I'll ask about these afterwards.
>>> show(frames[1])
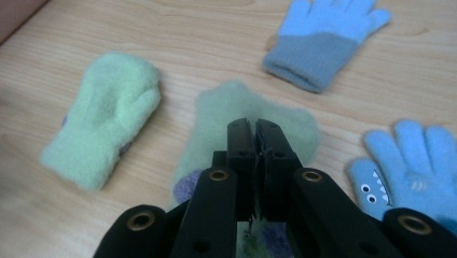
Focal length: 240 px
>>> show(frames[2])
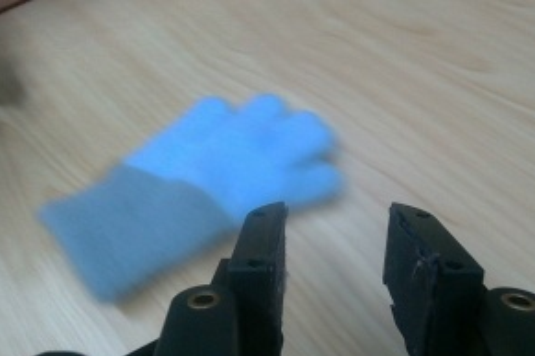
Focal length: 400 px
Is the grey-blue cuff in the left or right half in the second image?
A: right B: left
B
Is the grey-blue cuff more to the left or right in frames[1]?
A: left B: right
B
